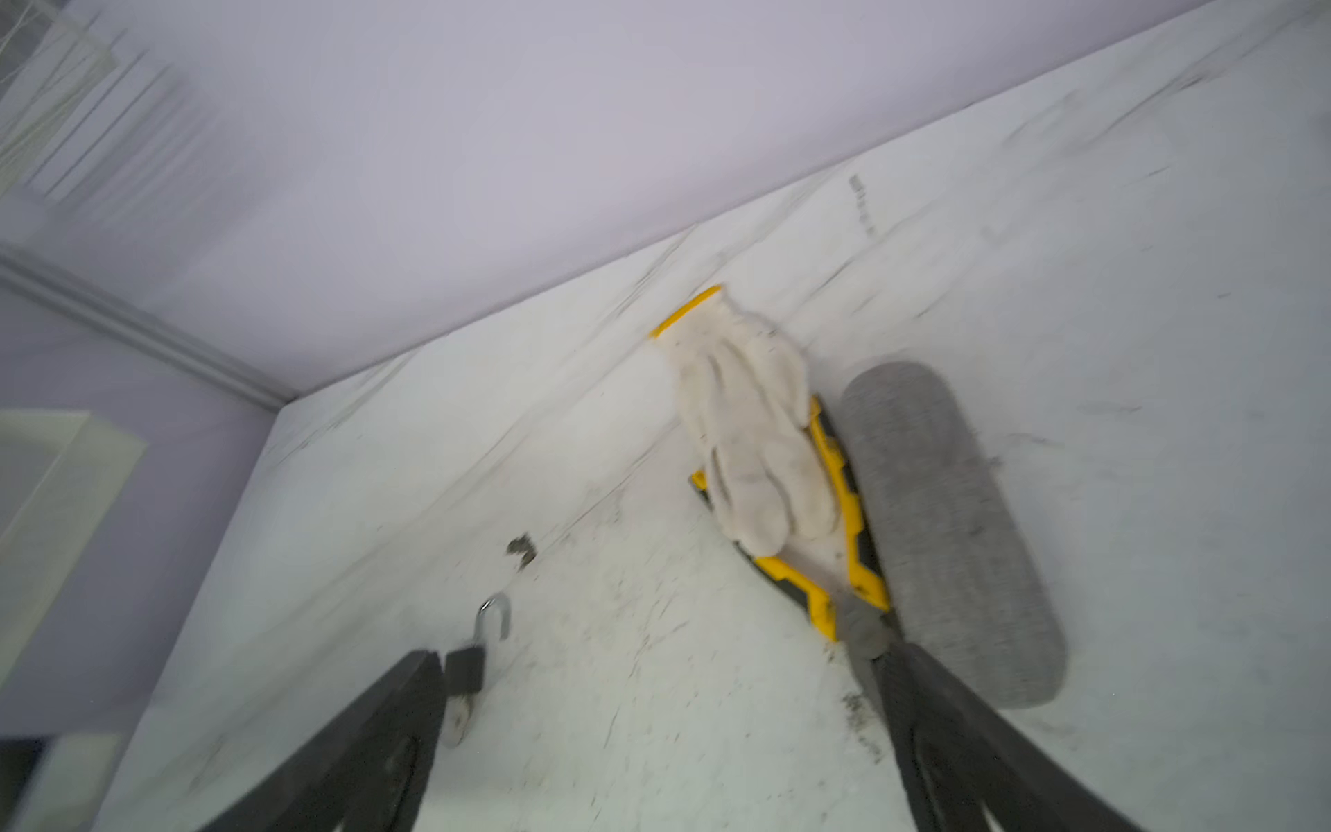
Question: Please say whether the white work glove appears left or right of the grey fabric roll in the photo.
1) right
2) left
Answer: 2

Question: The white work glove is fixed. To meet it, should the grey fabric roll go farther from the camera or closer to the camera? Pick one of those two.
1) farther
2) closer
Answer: 1

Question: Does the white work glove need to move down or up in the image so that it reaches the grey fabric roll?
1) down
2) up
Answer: 1

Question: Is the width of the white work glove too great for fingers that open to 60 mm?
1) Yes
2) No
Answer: 1

